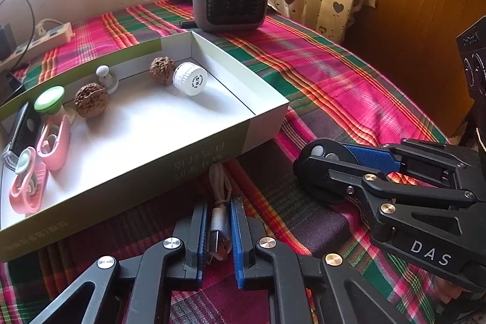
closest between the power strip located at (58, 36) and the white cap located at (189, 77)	white cap
